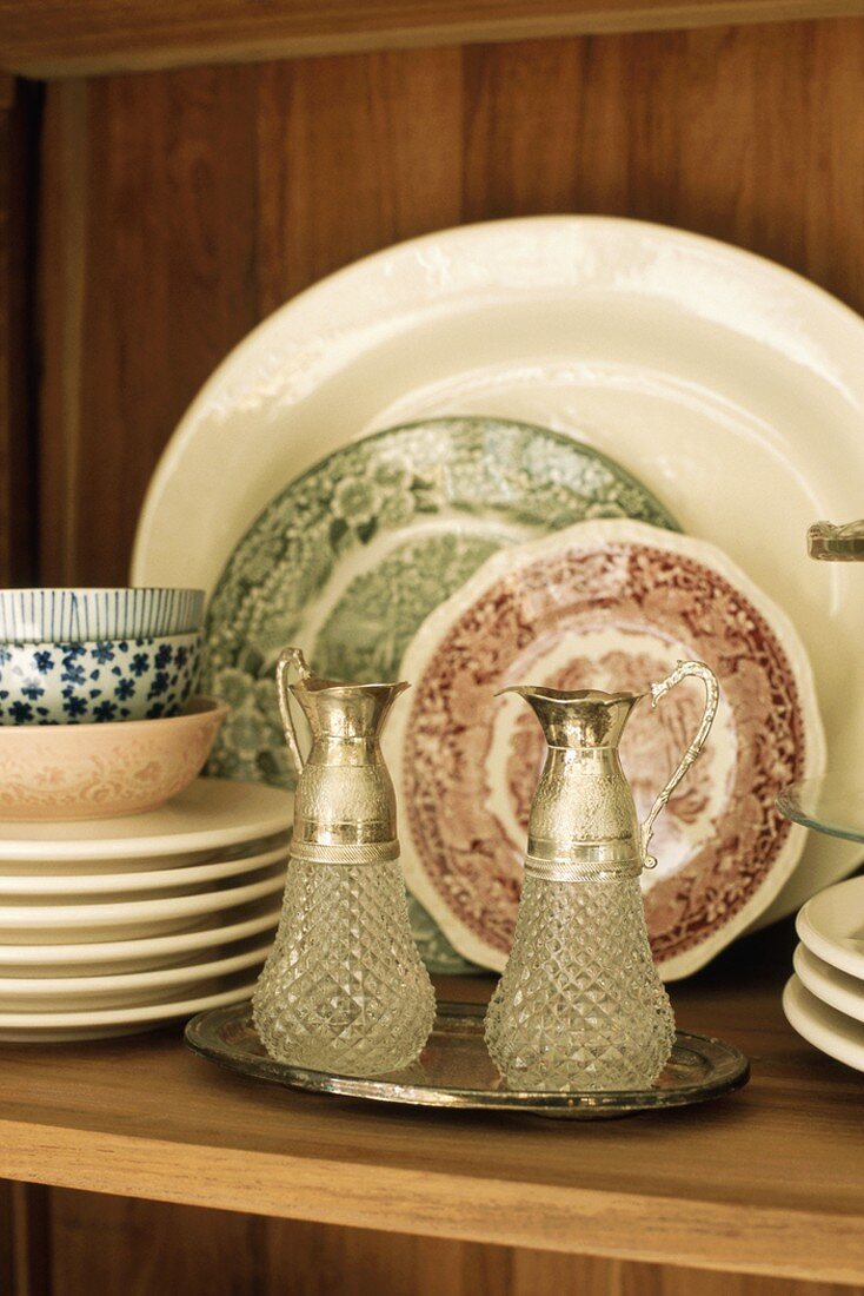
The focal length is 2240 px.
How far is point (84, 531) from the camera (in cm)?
127.4
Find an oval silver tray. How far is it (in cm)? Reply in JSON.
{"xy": [473, 1070], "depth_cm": 91.6}
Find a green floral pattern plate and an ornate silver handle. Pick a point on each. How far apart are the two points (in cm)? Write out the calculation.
Green floral pattern plate: at (387, 566), depth ≈ 113.4 cm
Ornate silver handle: at (695, 744), depth ≈ 89.8 cm
Difference across the image ≈ 15.1 cm
Depth difference = 113.4 − 89.8 = 23.6 cm
Distance = √(difference across the image² + depth difference²) = √(15.1² + 23.6²) = 28.0 cm
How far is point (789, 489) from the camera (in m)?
1.096
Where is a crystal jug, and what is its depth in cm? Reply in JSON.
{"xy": [587, 906], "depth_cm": 89.3}
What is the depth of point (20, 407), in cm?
126.3
